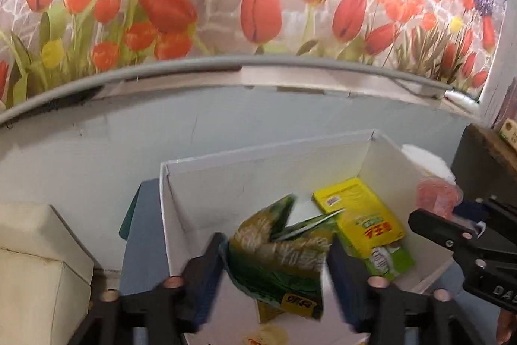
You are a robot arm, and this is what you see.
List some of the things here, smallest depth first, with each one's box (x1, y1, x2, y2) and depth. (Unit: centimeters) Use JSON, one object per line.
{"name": "green package", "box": [364, 242, 415, 281], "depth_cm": 26.2}
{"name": "yellow package", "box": [313, 177, 405, 259], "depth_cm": 28.4}

